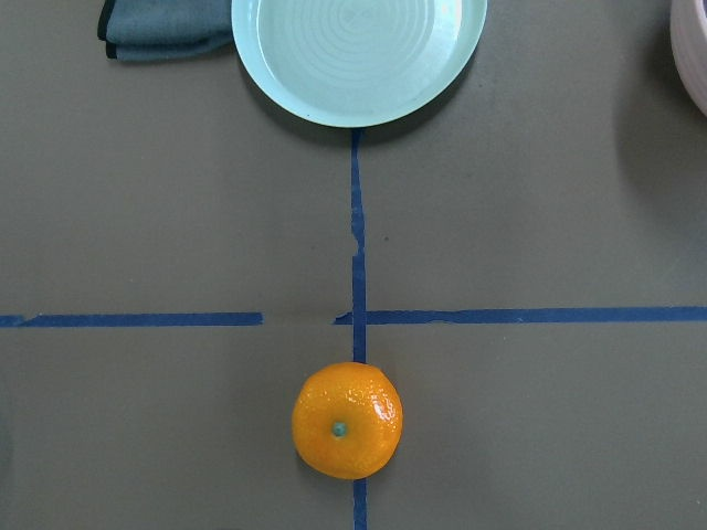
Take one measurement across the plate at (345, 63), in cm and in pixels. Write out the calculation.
Physical span ≈ 16.1 cm
Edge pixels: (243, 63), (465, 63)
Span in the image = 465 - 243 = 222 px
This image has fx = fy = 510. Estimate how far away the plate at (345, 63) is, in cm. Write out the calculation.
Distance = focal length · physical span / span in the image = 510 · 16.1 / 222 = 37.0 cm
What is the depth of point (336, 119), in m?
0.372
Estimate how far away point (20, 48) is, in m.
0.423
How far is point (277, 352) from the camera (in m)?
0.379
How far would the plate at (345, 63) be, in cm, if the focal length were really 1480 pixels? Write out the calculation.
Distance = focal length · physical span / span in the image = 1480 · 16.1 / 222 = 107.3 cm
